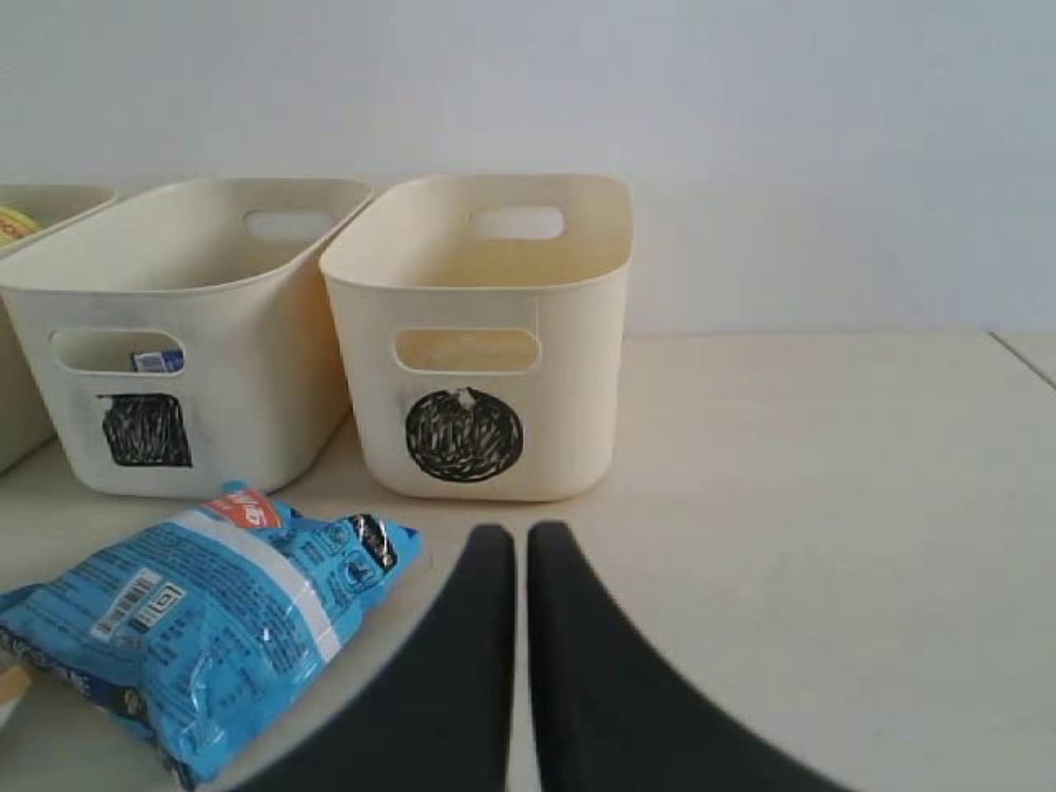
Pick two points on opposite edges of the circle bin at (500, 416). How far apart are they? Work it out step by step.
Real size: about 15.7 cm
Edge pixels: (339, 339), (621, 339)
Apparent size = 621 - 339 = 282 px
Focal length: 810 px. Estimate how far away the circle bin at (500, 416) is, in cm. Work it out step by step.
Distance = focal length * real size / apparent size = 810 * 15.7 / 282 = 45.1 cm
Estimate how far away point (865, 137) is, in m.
0.609
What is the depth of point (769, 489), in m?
0.494
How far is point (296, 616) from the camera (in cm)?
34.6
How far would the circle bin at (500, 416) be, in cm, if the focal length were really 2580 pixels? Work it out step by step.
Distance = focal length * real size / apparent size = 2580 * 15.7 / 282 = 143.6 cm
